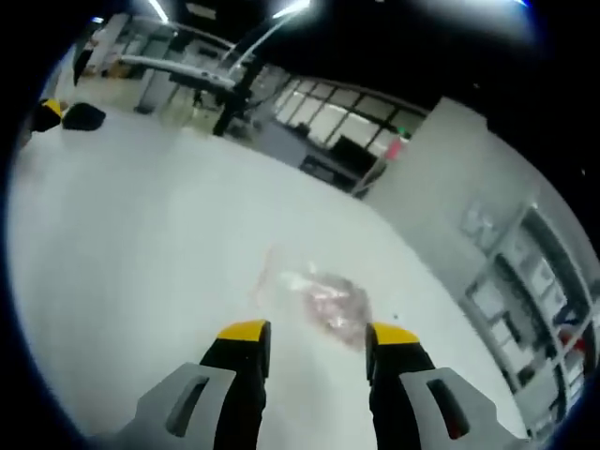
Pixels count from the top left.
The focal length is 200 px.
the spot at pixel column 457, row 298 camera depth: 1872 mm.
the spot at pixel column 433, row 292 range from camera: 514 mm.
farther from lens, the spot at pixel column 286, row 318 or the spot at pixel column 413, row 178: The spot at pixel column 413, row 178.
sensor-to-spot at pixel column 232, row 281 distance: 149 mm.
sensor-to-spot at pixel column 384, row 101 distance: 3110 mm.
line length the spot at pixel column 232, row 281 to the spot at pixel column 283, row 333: 59 mm.
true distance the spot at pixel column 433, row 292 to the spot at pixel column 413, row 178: 2412 mm.
